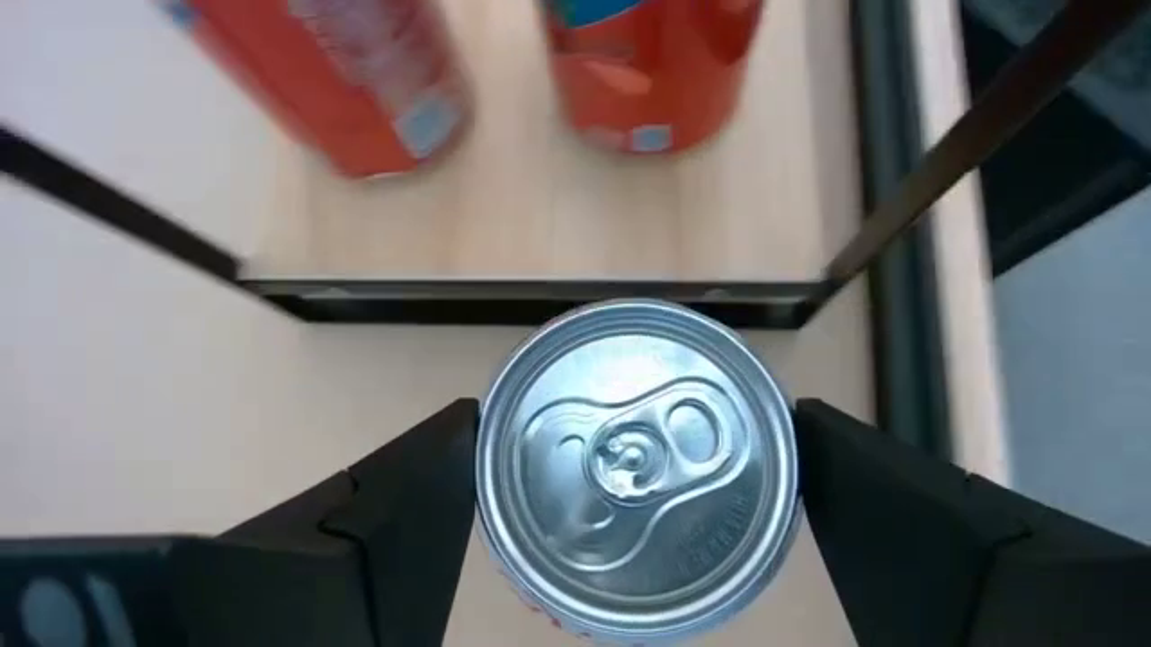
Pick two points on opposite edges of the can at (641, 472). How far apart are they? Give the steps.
True size ≈ 5.0 cm
Endpoints: (477, 472), (795, 472)
Size in the image = 795 - 477 = 318 px
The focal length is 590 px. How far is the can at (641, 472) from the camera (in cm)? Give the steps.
Depth = focal length × true size / size in the image = 590 × 5.0 / 318 = 9.3 cm
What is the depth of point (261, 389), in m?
0.228
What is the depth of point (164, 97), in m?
0.262
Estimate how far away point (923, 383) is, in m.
0.186
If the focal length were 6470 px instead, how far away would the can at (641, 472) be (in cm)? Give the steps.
Depth = focal length × true size / size in the image = 6470 × 5.0 / 318 = 101.7 cm
